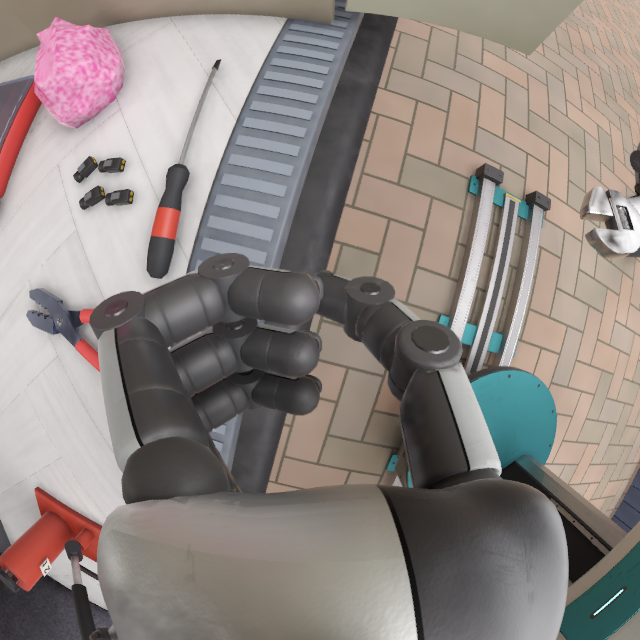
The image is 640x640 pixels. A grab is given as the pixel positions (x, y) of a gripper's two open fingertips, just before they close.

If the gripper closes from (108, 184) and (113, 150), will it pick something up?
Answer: Yes

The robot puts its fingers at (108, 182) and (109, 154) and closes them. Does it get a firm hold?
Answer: Yes

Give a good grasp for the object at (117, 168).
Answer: [[110, 181], [116, 153]]

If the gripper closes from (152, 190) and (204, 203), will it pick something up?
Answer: Yes

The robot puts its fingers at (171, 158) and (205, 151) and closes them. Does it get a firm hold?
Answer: Yes

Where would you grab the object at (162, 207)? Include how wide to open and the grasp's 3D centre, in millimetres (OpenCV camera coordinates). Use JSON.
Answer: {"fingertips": [[175, 156], [198, 157]], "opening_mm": 28, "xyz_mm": [-144, -177, 281]}

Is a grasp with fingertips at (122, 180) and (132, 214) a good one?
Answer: Yes

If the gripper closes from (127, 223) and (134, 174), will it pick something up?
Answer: Yes

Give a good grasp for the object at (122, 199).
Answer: [[119, 215], [123, 184]]

